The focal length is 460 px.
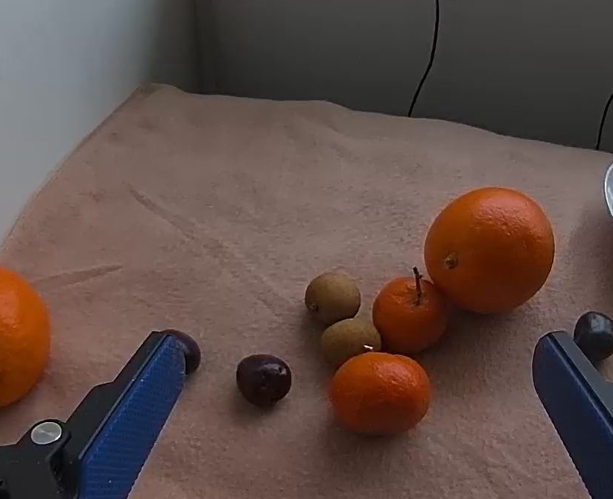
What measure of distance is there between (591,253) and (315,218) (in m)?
0.186

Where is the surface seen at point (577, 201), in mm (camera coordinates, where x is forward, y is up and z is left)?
(298, 33, -202)

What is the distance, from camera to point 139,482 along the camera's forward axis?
16.7 centimetres

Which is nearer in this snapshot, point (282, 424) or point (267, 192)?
point (282, 424)

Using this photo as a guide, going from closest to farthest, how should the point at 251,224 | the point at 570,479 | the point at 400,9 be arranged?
the point at 570,479
the point at 251,224
the point at 400,9

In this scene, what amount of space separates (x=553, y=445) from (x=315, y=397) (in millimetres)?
114

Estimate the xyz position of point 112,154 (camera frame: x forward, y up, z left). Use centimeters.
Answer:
(31.9, 6.8, 14.9)

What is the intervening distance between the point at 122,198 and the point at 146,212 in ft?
0.080

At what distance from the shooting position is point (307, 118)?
0.358 meters

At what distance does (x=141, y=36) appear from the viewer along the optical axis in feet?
1.226

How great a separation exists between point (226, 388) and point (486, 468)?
12.1 cm

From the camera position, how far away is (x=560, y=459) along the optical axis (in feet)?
0.563

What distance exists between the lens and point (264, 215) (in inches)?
11.12

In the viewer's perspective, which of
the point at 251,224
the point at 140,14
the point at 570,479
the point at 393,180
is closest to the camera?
the point at 570,479

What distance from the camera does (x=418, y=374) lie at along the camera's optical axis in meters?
0.177

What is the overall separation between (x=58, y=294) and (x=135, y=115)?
18.3 cm

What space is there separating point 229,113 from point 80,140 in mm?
125

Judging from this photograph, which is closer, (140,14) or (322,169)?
(322,169)

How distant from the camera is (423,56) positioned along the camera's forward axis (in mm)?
451

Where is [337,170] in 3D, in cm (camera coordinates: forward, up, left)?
(31.4, 5.5, -2.1)

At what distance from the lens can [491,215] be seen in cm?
20.0

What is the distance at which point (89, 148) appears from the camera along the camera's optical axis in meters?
0.319

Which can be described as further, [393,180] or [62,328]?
[393,180]
